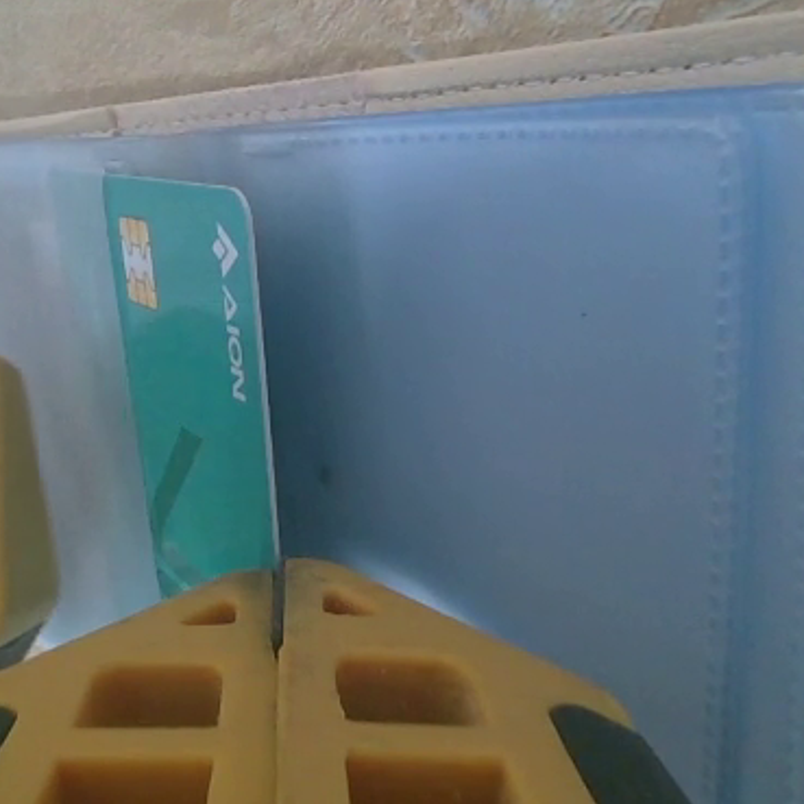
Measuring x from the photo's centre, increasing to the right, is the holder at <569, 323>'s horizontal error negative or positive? positive
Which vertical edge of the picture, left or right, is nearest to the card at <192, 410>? left
